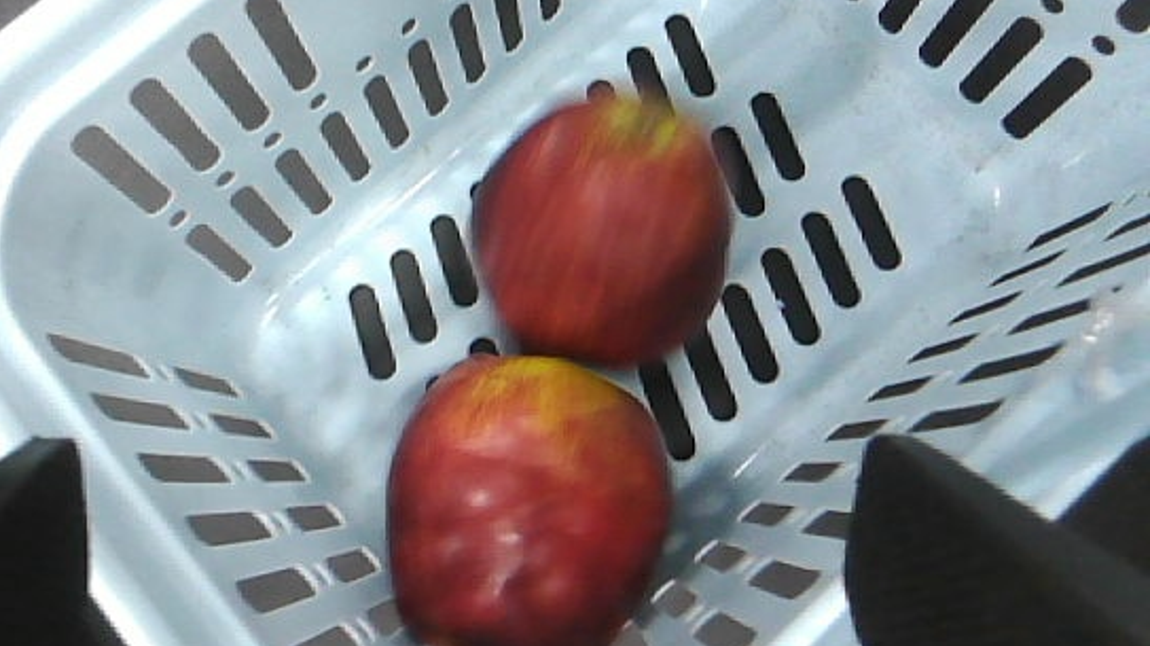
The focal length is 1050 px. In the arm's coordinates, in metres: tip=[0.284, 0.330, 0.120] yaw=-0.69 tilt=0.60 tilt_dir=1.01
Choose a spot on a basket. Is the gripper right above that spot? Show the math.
Basket: pixel (183, 217)
Where the gripper would land: (513, 506)
Offset right in the picture ≈ -0.089 m
Offset up in the picture ≈ 0.073 m
Picture right, in the arm's axes = (cos(yaw), sin(yaw)) = (cos(-0.69), sin(-0.69)) = (0.771, -0.637)
Picture up, in the arm's axes = (-sin(yaw), cos(yaw)) = (0.637, 0.771)
Move = offset right × picture right + offset up × picture up = -0.089 × (0.771, -0.637) + 0.073 × (0.637, 0.771) = (-0.022, 0.113) m
Target = tip + move = (0.284, 0.330) + (-0.022, 0.113) = (0.262, 0.443) m
Distance to move = √((-0.022)² + 0.113²) = 0.115 m
Lined up (within 0.02 m)? 0.115 ≥ 0.02, so no
